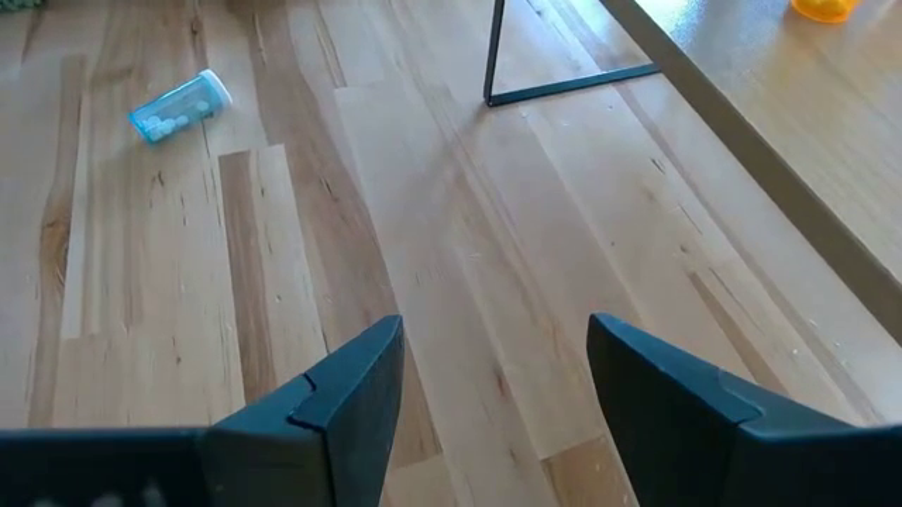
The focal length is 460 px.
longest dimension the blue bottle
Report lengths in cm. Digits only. 6.3
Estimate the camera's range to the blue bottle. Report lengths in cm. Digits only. 31.0
